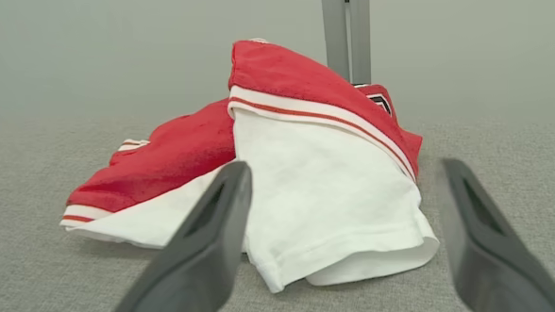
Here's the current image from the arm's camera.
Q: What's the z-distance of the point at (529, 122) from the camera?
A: about 43.8cm
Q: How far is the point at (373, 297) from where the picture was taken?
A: about 26.4cm
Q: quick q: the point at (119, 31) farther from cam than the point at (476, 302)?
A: yes
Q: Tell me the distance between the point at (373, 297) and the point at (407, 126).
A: about 23.9cm
